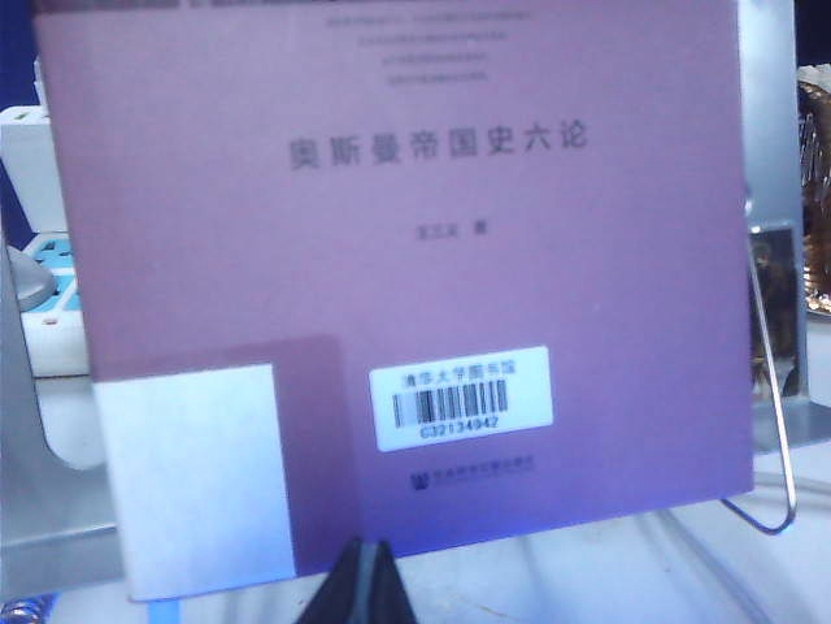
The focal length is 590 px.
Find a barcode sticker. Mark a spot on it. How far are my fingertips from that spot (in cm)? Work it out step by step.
Where the fingertips would meet: at (368, 550), depth ≈ 9.5 cm
Barcode sticker: at (439, 402), depth ≈ 12.4 cm
Forward = object depth − fingertip depth = 12.4 − 9.5 = 2.9 cm
Right of the fingertips ≈ 1.2 cm
Down from the fingertips ≈ -1.9 cm
Straight-line distance = √(forward² + right² + down²) = √(2.9² + 1.2² + (-1.9)²) = 3.7 cm
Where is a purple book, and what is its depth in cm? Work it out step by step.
Location: (410, 252)
Opposite edges: (83, 300), (745, 271)
Apparent span = √((745 − 83)² + (300 − 271)²) = 663 px
Actual span ≈ 13.8 cm
Distance = focal length × actual span ÷ apparent span = 590 × 13.8 ÷ 663 = 12.3 cm
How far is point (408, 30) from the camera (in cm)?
11.9
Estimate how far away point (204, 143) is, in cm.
11.5
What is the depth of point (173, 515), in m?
0.118
